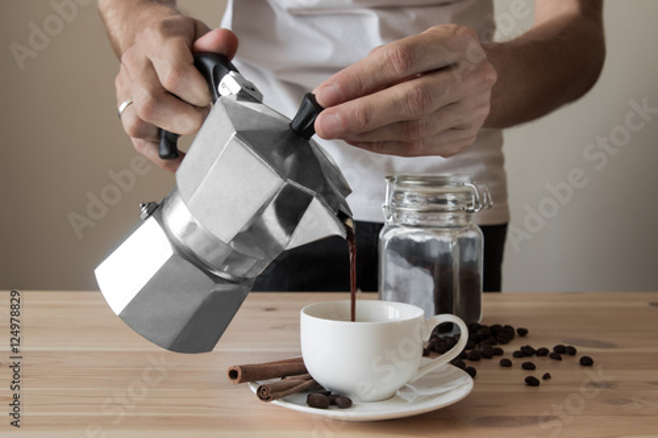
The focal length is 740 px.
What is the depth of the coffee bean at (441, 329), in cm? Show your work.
Opposite edges: (433, 329), (453, 329)
Physical span ~ 2.1 cm
Span in the image = 453 - 433 = 20 px
Depth = focal length * physical span / span in the image = 740 * 2.1 / 20 = 77.7 cm
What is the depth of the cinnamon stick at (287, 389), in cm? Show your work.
Opposite edges: (256, 395), (315, 380)
Physical span ~ 4.6 cm
Span in the image = sqrt((315 - 256)**2 + (395 - 380)**2) = 61 px
Depth = focal length * physical span / span in the image = 740 * 4.6 / 61 = 55.8 cm
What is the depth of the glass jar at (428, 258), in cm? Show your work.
Opposite edges: (430, 174), (430, 316)
Physical span ~ 15.9 cm
Span in the image = 316 - 174 = 142 px
Depth = focal length * physical span / span in the image = 740 * 15.9 / 142 = 82.9 cm
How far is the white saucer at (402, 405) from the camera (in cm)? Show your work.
Opposite edges: (276, 405), (463, 370)
Physical span ~ 14.1 cm
Span in the image = sqrt((463 - 276)**2 + (405 - 370)**2) = 190 px
Depth = focal length * physical span / span in the image = 740 * 14.1 / 190 = 54.9 cm
